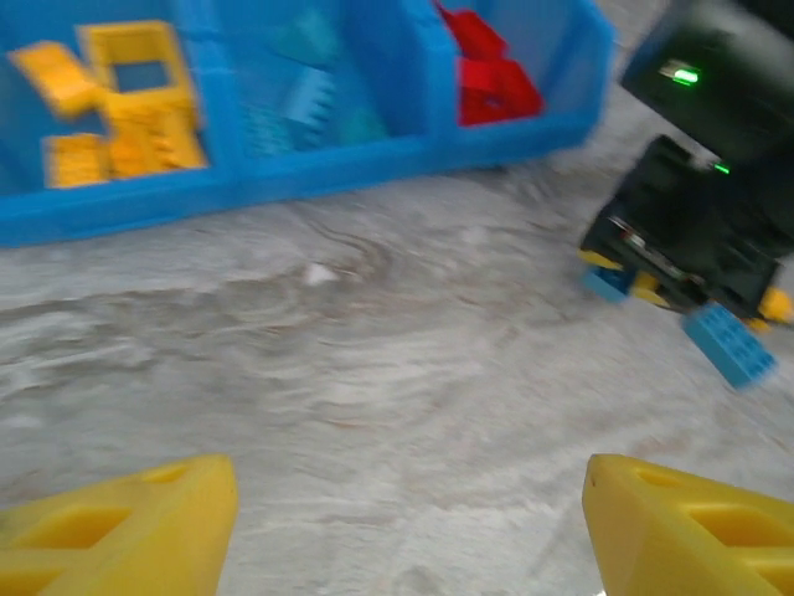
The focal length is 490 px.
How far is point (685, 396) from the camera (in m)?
0.367
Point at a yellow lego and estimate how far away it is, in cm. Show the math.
Pixel: (51, 67)
Opposite edges: (37, 91), (76, 59)
Size in the image = sqrt((76 - 37)^2 + (91 - 59)^2) = 50 px
Physical size: about 3.7 cm
Distance from the camera = focal length * physical size / size in the image = 490 * 3.7 / 50 = 36.3 cm
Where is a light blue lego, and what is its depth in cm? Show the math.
Pixel: (728, 344)
Opposite edges: (710, 360), (747, 328)
Size in the image = sqrt((747 - 710)^2 + (360 - 328)^2) = 49 px
Physical size: about 3.7 cm
Distance from the camera = focal length * physical size / size in the image = 490 * 3.7 / 49 = 37.0 cm
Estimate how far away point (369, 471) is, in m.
0.305
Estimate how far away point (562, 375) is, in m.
0.358
